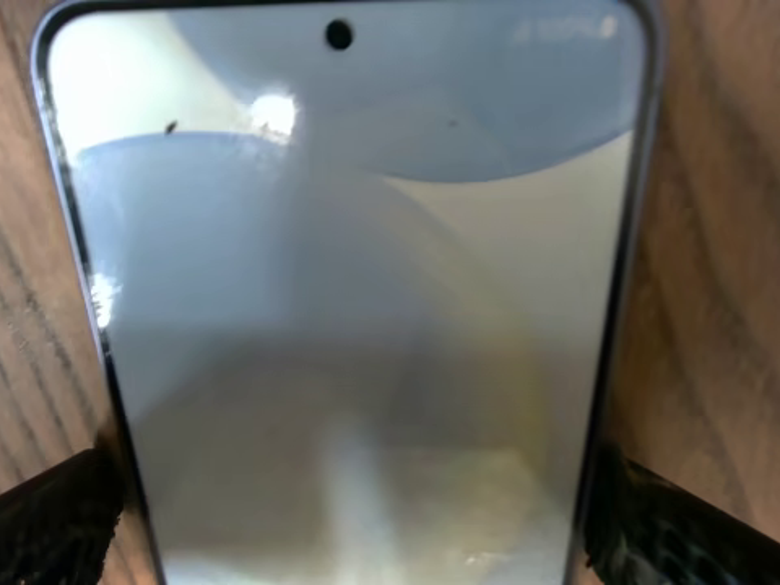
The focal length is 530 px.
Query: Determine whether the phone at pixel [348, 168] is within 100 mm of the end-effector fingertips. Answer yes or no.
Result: yes
